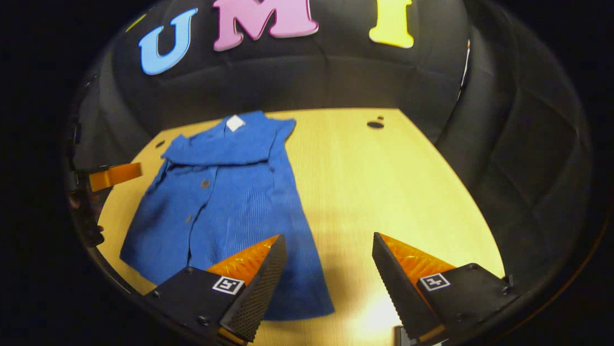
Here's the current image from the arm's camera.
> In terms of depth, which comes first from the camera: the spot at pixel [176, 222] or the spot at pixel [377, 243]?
spot at pixel [377, 243]
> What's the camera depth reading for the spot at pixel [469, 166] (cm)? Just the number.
55.5
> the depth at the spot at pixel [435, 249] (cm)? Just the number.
19.7
